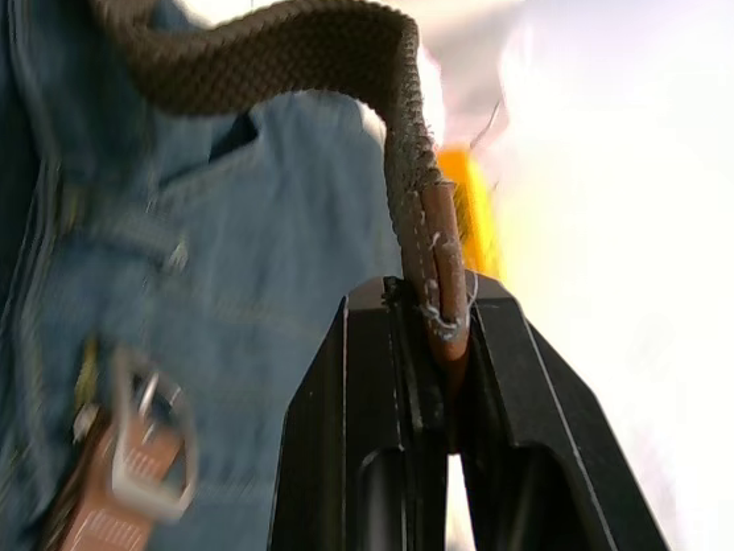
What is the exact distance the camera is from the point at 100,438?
150 mm

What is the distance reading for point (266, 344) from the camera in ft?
0.823

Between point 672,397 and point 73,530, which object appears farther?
point 672,397

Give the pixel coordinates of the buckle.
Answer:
[143, 440]

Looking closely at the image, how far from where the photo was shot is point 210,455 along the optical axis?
199 millimetres

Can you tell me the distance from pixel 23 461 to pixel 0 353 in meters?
0.028

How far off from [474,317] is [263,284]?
19.7 cm

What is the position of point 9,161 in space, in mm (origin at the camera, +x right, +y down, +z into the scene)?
(-98, -31, 144)

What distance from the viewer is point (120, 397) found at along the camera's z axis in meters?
0.161

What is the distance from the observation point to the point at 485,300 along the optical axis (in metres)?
0.072

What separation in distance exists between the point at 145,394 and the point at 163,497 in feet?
0.107

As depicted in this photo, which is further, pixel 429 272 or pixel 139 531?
pixel 139 531

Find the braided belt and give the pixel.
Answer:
(288, 57)

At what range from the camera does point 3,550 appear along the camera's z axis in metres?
0.128

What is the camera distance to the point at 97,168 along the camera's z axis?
0.169 m

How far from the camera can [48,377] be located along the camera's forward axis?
0.143m

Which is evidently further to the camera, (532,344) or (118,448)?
(118,448)

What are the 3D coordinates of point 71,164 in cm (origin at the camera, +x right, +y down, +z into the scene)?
(-9.0, -3.4, 16.0)

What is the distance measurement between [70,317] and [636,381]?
0.564m
